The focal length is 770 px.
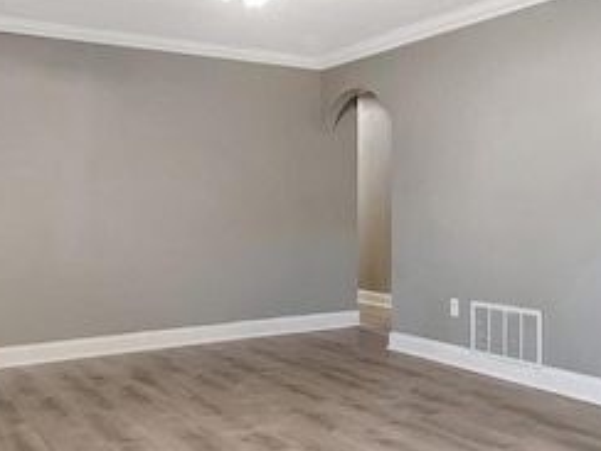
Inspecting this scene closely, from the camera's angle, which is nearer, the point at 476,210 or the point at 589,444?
the point at 589,444

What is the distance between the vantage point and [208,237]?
267 inches

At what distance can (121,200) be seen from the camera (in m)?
6.50

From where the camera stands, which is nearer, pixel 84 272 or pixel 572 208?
pixel 572 208

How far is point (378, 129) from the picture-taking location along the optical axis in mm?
9248

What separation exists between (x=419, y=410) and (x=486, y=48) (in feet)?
8.04

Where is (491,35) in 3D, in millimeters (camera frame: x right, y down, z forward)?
(1278, -1275, 5015)

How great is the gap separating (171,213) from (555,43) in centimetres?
350

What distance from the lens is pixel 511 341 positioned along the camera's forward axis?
16.0 feet

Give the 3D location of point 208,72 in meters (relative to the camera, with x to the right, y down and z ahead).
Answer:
(-0.71, -1.27, 6.78)

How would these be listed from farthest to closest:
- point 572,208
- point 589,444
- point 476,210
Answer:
point 476,210 → point 572,208 → point 589,444

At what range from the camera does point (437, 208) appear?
565 cm

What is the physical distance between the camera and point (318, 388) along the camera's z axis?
4.91 meters

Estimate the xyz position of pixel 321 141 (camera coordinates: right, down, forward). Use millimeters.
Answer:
(227, -769, 7210)

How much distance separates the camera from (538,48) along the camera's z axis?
459cm

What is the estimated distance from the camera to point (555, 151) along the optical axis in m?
4.47

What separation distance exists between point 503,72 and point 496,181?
72cm

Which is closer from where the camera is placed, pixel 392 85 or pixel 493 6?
pixel 493 6

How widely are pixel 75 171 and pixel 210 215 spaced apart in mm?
1078

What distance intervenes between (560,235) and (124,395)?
2797mm

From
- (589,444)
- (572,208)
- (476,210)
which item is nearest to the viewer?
(589,444)

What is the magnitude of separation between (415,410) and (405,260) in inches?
76.0

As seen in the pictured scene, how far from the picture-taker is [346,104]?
710 centimetres
